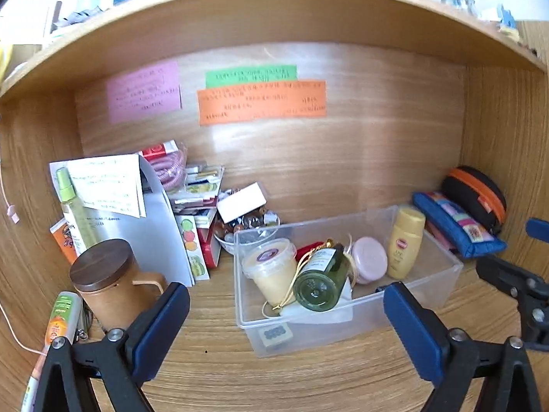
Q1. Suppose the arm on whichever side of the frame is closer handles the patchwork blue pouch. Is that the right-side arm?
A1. yes

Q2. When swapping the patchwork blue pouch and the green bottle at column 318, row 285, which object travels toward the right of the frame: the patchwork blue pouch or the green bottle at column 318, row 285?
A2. the green bottle

